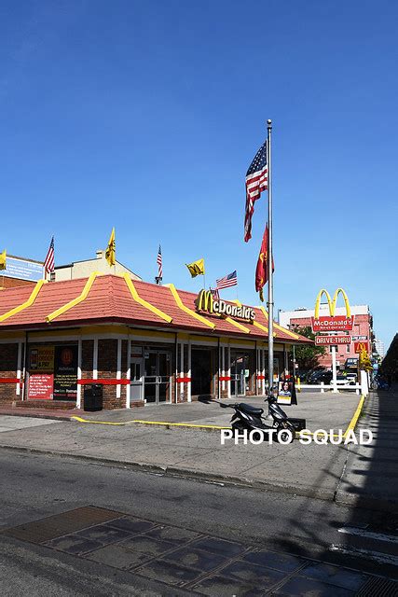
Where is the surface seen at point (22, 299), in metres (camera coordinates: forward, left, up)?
(24.97, 8.65, -0.07)

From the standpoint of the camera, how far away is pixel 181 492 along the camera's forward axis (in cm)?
814

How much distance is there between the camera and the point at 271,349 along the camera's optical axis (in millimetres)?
15500

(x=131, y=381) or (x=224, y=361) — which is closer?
(x=131, y=381)

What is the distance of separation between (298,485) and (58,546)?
4.17 m

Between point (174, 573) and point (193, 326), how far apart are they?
17570mm

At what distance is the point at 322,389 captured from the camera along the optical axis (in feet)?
114

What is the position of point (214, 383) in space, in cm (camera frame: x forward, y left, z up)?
(2670, -83, -448)

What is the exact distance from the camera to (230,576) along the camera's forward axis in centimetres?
473

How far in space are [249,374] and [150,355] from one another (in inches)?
402

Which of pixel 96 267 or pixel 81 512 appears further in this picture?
pixel 96 267

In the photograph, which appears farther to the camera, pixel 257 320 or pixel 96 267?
pixel 96 267

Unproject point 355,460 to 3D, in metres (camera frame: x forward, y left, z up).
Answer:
(10.27, -3.16, -3.26)

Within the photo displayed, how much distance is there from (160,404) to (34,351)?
6059 millimetres

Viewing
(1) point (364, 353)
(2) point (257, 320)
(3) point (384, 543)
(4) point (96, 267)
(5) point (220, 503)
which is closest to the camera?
(3) point (384, 543)

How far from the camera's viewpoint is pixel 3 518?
6559 millimetres

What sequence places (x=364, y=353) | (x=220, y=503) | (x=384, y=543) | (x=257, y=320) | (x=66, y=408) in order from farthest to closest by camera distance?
(x=364, y=353)
(x=257, y=320)
(x=66, y=408)
(x=220, y=503)
(x=384, y=543)

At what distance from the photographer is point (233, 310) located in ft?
92.0

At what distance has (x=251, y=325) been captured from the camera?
30.1 meters

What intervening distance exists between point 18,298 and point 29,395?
547 centimetres

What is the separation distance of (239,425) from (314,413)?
6.53 metres

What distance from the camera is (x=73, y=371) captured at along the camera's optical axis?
21156mm

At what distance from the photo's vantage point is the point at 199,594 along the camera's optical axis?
434 cm
